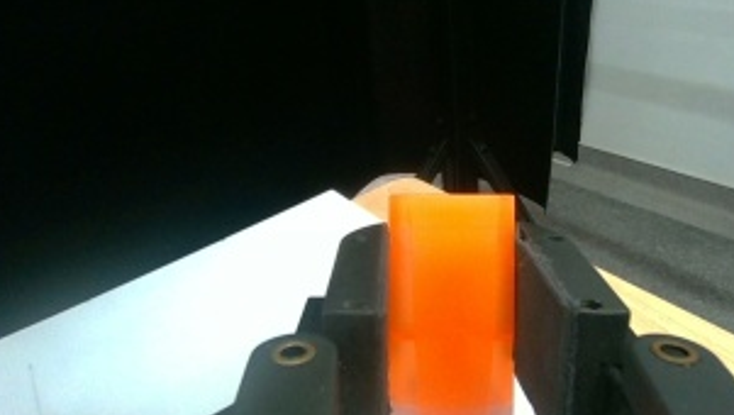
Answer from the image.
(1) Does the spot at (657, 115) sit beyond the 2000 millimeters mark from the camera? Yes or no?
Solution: no
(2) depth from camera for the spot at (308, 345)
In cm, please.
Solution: 6.8
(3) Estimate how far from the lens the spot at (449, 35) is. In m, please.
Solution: 1.255
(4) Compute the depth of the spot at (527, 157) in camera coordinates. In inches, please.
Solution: 51.3
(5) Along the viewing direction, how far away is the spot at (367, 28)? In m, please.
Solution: 1.129
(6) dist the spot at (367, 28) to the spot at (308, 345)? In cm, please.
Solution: 113.1
